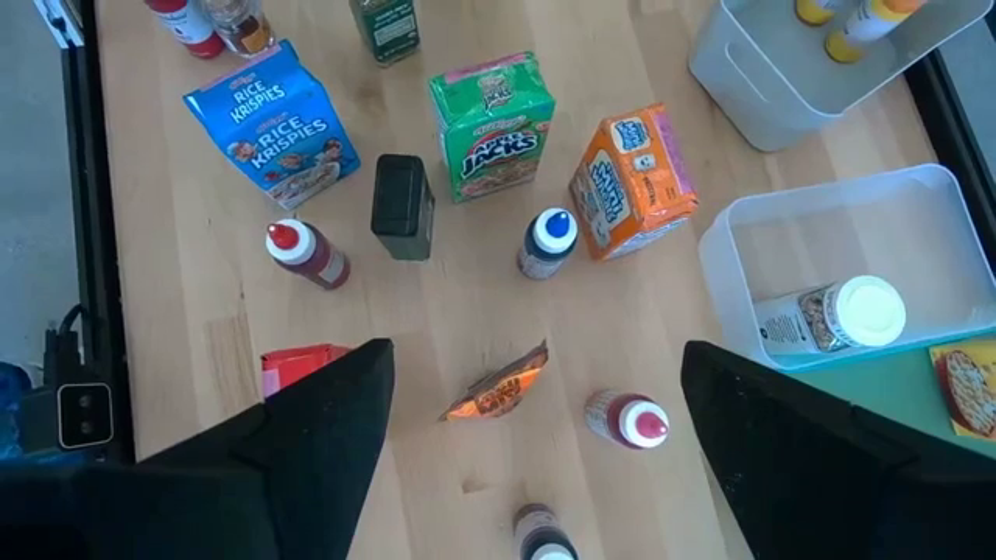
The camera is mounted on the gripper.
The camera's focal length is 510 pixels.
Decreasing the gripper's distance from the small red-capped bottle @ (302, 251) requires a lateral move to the left.
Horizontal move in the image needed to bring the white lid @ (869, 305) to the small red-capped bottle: left.
